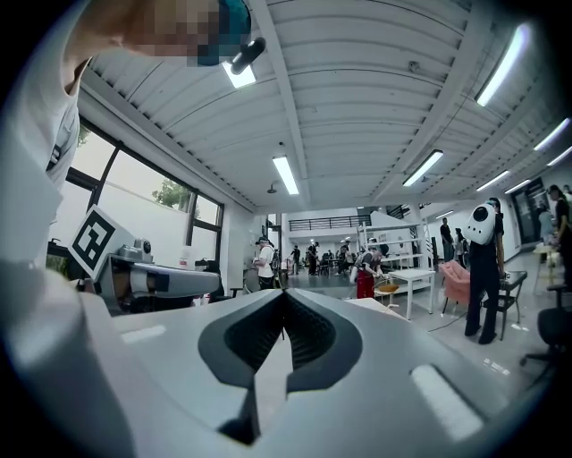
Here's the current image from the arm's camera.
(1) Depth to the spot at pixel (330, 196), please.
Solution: 146.8 inches.
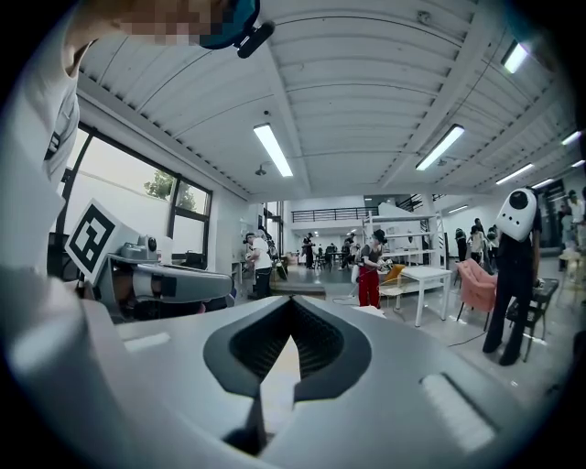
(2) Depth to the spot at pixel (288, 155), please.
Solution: 91.8 inches.
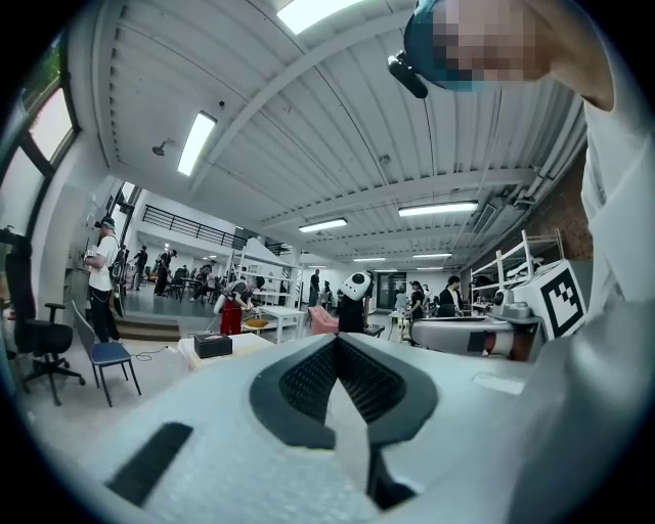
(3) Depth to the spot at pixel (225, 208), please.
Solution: 124.4 inches.
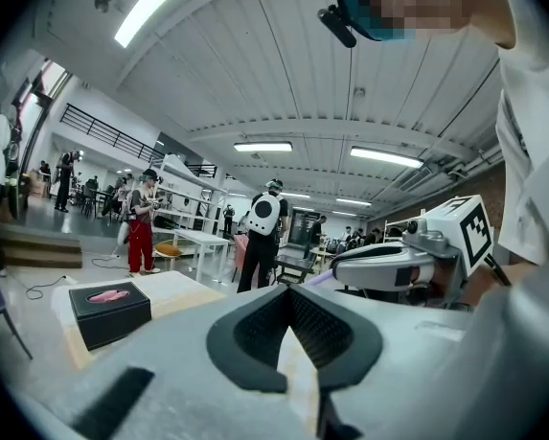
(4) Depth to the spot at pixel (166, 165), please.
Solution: 85.9 inches.
